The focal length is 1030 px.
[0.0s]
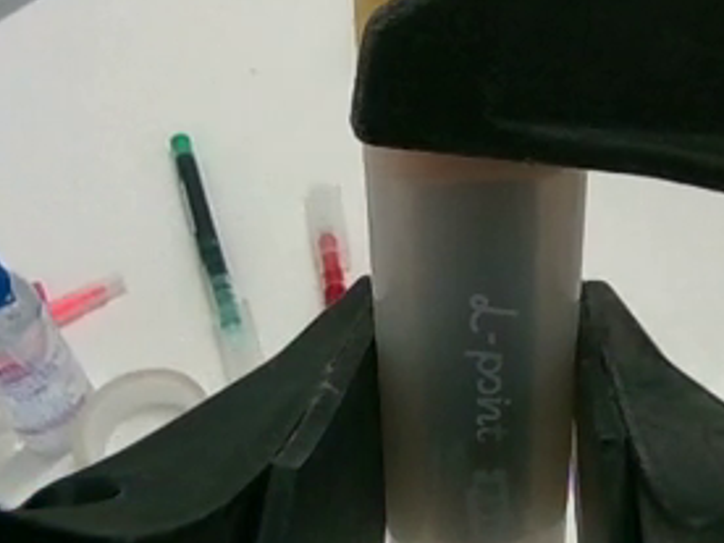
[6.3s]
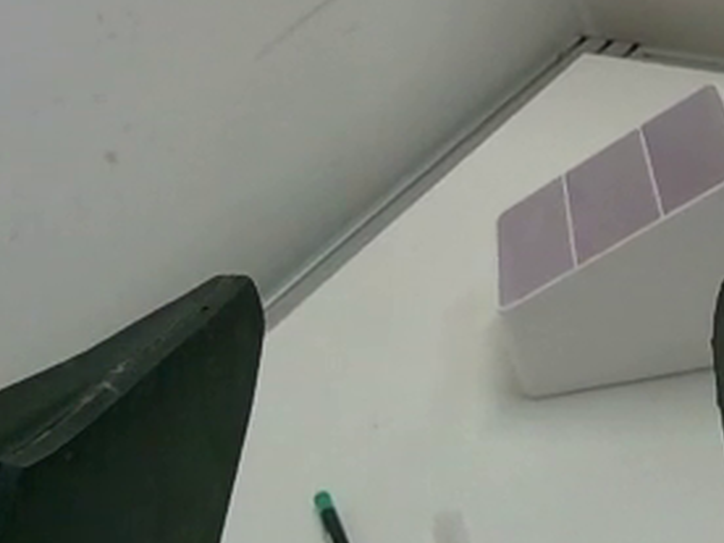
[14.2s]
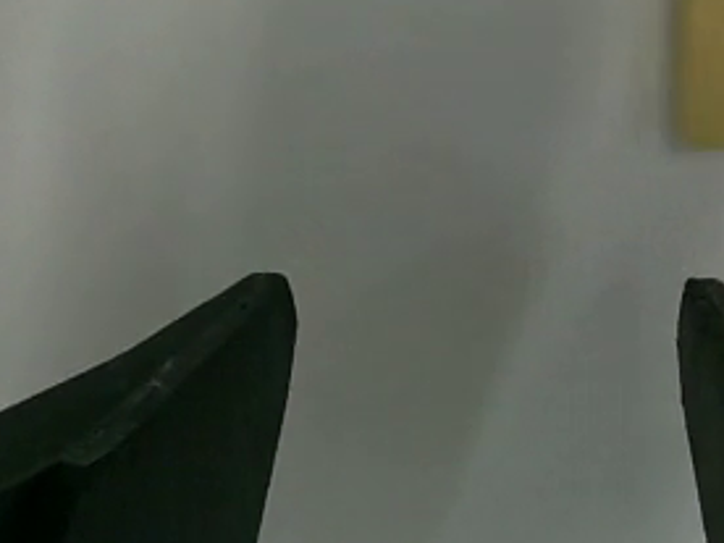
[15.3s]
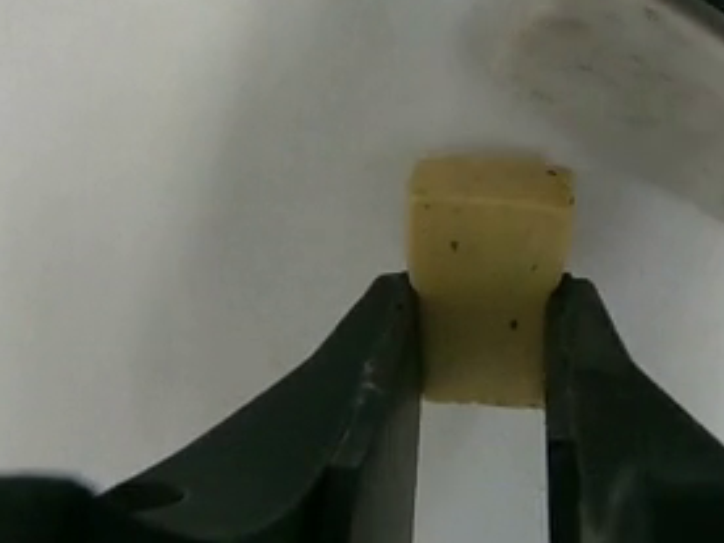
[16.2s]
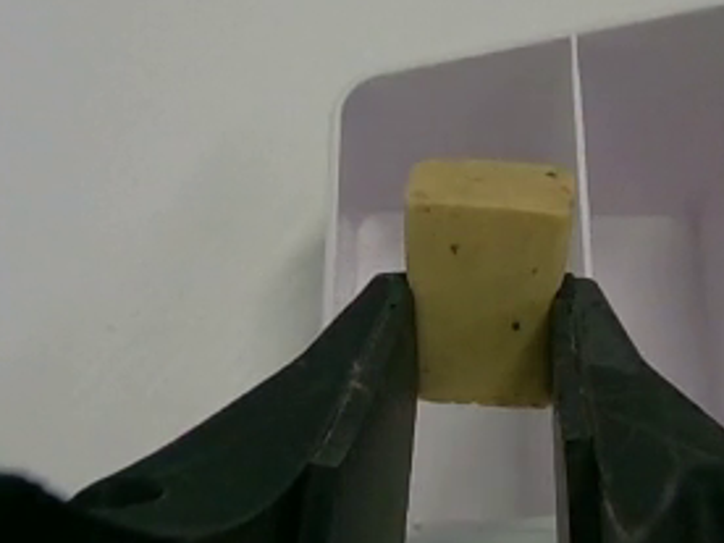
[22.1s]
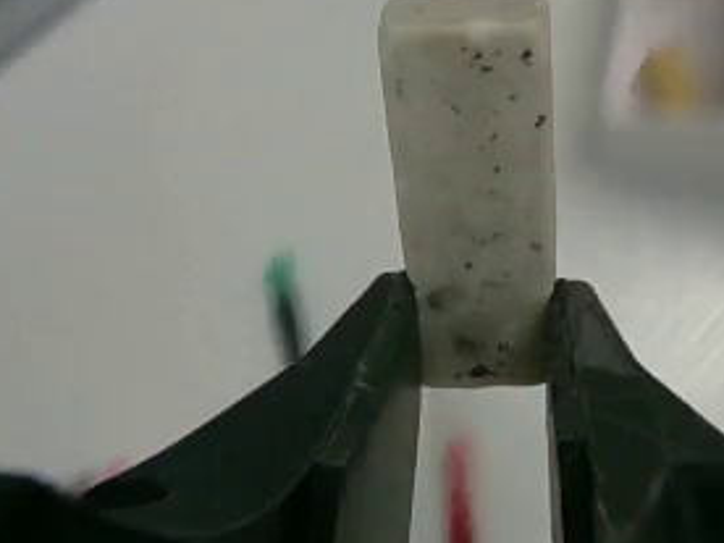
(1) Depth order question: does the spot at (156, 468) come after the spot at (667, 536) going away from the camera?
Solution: yes
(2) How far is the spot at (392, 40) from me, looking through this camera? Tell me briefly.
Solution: About 12 cm.
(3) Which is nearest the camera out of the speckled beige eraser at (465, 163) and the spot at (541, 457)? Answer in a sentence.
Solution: The speckled beige eraser at (465, 163) is the nearer one.
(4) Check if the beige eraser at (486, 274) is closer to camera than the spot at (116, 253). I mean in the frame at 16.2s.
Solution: yes
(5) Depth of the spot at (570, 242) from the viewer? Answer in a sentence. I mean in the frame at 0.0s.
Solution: That's 11 cm.
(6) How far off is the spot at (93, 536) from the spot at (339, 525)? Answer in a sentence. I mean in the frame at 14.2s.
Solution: I'd say 13 cm.
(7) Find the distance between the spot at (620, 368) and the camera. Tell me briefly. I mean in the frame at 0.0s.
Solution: About 10 cm.
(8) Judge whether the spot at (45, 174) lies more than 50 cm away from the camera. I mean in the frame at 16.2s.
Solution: no
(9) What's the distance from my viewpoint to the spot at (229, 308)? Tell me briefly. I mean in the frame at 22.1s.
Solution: 40 cm.
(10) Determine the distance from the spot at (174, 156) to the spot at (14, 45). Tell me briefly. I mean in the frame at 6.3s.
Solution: Best guess: 13 cm.
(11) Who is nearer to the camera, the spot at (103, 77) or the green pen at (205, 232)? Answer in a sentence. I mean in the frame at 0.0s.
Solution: The green pen at (205, 232) is closest.
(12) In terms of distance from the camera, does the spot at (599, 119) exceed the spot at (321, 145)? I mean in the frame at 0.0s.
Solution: no
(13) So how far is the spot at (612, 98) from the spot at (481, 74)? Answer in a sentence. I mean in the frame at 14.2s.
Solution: I'd say 2 cm.
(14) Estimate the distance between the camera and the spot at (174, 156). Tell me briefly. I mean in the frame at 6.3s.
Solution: 73 cm.
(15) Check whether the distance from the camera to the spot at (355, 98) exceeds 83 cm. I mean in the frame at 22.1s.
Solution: no
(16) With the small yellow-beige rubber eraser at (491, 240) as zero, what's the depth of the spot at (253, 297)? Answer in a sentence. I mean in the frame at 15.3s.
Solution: My estimate is 3 cm.
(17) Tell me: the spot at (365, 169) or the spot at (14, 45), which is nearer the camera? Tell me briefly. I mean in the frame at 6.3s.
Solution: The spot at (14, 45), I think.
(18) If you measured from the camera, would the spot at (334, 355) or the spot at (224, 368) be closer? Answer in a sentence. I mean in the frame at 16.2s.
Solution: The spot at (334, 355) is nearer the lens.
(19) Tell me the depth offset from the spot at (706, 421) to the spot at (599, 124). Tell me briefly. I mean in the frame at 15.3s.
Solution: -4 cm, approximately.
